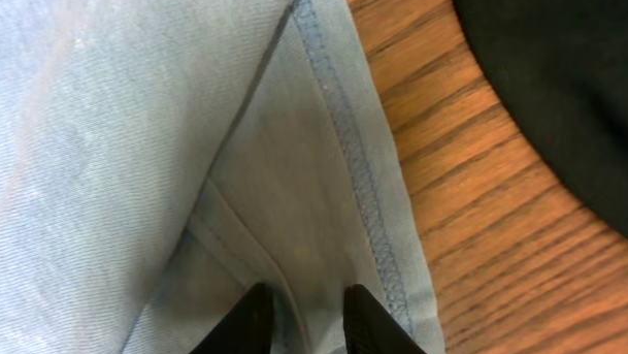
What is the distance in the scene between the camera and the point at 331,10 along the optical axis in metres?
0.086

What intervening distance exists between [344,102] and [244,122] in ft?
0.089

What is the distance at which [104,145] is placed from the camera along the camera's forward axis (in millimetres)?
84

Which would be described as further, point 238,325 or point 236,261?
point 236,261

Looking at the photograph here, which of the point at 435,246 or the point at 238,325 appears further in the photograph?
the point at 435,246

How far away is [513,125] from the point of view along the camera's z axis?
9.6 cm

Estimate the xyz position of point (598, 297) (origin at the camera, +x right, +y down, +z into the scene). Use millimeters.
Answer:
(91, 39, 108)

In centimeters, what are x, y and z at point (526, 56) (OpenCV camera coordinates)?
(5.7, -3.2, 9.0)

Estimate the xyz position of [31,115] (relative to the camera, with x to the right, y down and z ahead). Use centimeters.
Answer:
(-7.0, -1.5, 8.1)

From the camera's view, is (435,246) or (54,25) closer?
(54,25)

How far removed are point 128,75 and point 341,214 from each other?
0.217ft

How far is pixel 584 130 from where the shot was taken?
0.310ft

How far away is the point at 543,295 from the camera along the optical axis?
0.348 ft

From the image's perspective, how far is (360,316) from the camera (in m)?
0.073

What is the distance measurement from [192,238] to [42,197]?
39 millimetres

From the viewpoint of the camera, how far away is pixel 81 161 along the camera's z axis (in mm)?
84

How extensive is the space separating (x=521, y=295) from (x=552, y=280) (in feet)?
0.036

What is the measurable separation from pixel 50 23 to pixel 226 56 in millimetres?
42

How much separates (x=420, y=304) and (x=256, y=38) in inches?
3.52

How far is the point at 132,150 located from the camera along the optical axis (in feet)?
0.278

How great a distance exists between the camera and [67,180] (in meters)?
0.084
